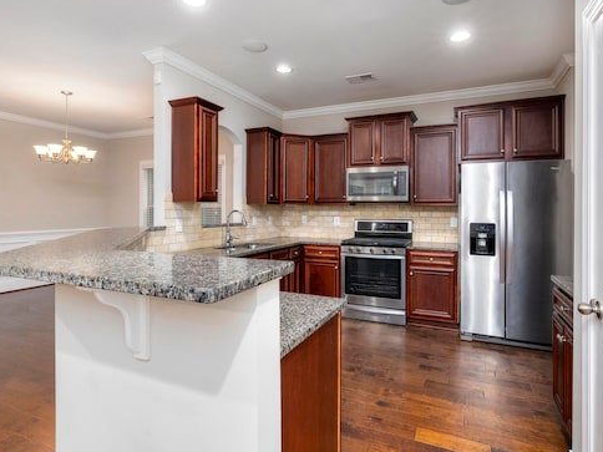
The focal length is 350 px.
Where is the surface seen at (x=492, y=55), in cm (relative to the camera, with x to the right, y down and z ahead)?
(185, -165, 323)

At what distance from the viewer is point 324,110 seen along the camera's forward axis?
5.01 m

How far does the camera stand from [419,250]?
3900 mm

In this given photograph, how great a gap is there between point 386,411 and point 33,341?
11.3 feet

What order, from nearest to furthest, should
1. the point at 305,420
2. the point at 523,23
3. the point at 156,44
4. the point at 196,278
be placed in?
the point at 196,278 < the point at 305,420 < the point at 523,23 < the point at 156,44

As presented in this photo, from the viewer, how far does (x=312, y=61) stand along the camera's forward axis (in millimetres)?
3451

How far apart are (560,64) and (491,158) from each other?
112 centimetres

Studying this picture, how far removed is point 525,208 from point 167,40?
143 inches

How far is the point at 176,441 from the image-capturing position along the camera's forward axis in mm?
1068

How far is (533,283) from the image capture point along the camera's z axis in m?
3.27

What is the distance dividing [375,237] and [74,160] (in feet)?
14.7

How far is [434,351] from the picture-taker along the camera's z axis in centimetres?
324

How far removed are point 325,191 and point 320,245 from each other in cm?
77

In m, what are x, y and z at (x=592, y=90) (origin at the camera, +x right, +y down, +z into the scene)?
(1.19, -0.56, 1.36)

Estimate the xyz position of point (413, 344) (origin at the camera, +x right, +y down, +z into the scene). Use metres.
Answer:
(1.09, 1.15, 3.42)

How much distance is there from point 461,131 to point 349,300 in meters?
2.32

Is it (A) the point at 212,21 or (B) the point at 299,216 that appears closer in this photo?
(A) the point at 212,21

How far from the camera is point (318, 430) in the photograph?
142 centimetres

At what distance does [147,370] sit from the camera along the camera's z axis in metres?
1.10

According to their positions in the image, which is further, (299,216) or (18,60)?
(299,216)

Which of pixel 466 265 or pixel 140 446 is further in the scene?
pixel 466 265

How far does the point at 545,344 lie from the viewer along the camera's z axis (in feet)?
10.7

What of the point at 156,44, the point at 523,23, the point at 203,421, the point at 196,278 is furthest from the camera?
the point at 156,44
